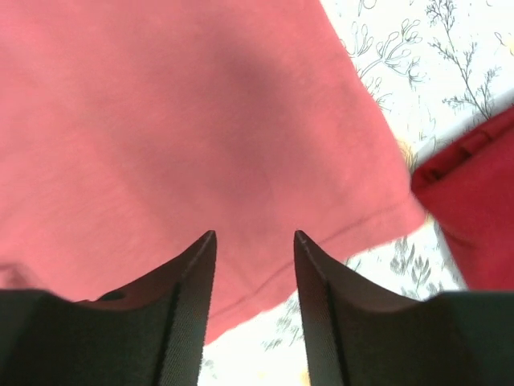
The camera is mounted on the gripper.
Question: Which way across the photo must the pink cloth at <161, 122> be dragged so that it reaches the floral cloth at <434, 59>? Answer right or left.
Answer: right

Question: vertically in the picture, does the floral cloth at <434, 59> go down or up to reach the pink cloth at <161, 122>?
Answer: down

